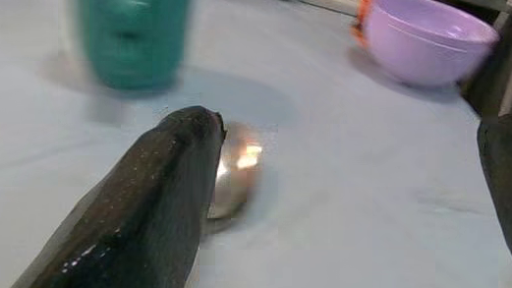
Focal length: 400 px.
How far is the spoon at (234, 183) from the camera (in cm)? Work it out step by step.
Real size ~ 5.9 cm
Opposite edges: (225, 228), (247, 127)
Size in the image = sqrt((247 - 225)**2 + (228 - 127)**2) = 103 px
Depth = focal length * real size / size in the image = 400 * 5.9 / 103 = 22.9 cm
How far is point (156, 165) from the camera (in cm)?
6.7
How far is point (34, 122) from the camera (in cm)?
22.6
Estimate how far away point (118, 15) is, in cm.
23.2
